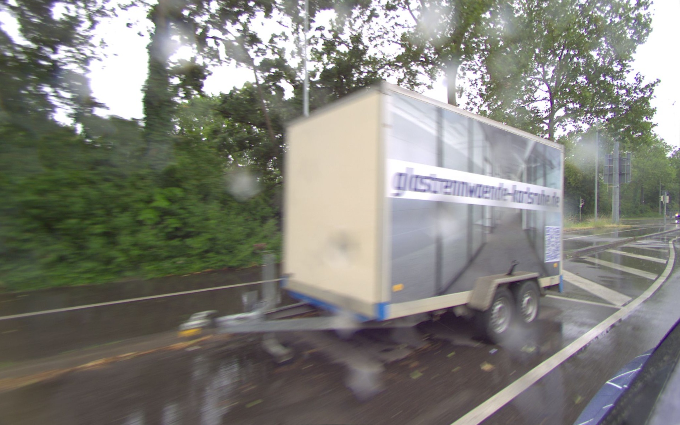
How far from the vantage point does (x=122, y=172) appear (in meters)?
7.51

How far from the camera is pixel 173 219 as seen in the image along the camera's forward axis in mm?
7667

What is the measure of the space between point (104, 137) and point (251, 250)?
13.9 ft

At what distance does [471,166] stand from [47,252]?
7026 millimetres

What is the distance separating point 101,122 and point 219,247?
3835 millimetres

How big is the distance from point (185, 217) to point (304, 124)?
4.76 meters

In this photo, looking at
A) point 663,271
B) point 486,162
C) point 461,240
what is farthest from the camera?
point 663,271

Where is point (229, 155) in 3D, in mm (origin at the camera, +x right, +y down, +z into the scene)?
(-4392, -2107, 14580)

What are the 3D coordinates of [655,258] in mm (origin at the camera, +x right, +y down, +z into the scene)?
(10377, 1545, 11390)

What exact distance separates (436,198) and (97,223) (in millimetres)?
6371

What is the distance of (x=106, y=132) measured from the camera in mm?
8261

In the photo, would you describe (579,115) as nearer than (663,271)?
No

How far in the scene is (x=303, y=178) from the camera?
4509 millimetres

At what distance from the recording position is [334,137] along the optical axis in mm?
3990

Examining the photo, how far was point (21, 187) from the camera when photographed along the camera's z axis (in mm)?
5913

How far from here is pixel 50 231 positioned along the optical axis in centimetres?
685

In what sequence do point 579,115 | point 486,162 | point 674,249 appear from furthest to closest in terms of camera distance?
point 579,115 > point 674,249 > point 486,162

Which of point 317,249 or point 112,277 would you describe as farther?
point 112,277

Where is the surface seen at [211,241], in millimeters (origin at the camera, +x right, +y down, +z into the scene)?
(-2842, 718, 8080)

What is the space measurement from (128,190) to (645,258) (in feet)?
48.8

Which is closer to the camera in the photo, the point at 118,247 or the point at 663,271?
the point at 118,247

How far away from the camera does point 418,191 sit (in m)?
3.56

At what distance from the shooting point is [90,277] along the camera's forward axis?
20.8ft
